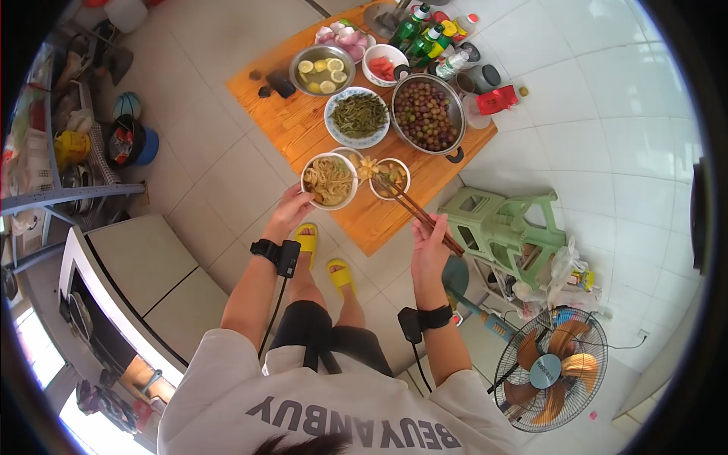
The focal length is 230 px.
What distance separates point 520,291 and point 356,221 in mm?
897

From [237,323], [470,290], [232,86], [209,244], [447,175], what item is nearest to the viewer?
[237,323]

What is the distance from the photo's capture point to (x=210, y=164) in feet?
3.400

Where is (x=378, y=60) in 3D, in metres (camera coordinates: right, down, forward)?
(0.083, -0.511, 0.636)

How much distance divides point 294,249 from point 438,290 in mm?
274

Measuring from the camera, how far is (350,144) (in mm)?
673

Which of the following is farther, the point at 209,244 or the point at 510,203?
the point at 209,244

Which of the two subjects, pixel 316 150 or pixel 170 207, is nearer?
pixel 316 150

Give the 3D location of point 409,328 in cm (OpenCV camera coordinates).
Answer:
(10.1, 20.0, 37.4)

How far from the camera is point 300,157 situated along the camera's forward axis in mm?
667

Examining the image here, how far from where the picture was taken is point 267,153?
1.122 metres

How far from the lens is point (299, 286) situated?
2.678ft

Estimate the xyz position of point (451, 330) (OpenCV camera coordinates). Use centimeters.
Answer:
(18.0, 20.9, 36.4)

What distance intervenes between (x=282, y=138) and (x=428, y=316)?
0.608m

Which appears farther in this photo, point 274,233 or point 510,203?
point 510,203

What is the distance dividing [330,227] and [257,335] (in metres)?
0.959

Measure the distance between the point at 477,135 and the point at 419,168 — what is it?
304mm

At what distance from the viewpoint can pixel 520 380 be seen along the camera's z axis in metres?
0.569

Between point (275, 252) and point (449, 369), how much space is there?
1.363ft

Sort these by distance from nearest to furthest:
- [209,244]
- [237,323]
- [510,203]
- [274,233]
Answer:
[237,323]
[274,233]
[510,203]
[209,244]

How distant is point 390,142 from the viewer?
698mm

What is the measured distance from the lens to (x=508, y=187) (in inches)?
38.09

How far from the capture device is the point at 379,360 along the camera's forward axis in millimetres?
614
